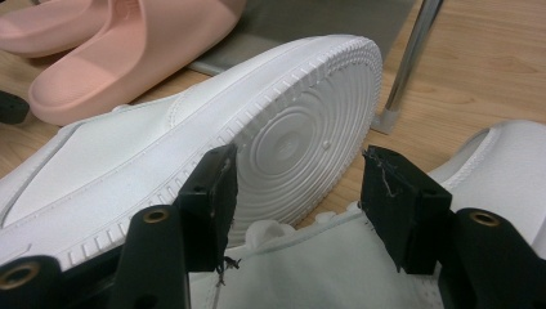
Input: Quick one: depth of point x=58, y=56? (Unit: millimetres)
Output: 345 mm
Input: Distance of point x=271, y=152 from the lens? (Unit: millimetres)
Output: 132 mm
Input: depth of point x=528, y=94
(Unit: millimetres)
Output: 245 mm
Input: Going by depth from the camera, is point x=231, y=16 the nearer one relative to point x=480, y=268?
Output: no
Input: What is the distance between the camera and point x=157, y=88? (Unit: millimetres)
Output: 293 mm
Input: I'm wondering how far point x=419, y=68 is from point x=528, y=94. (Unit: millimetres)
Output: 92 mm
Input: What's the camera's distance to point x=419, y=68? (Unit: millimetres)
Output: 276 mm
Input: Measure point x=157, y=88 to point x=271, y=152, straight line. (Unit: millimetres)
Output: 213 mm
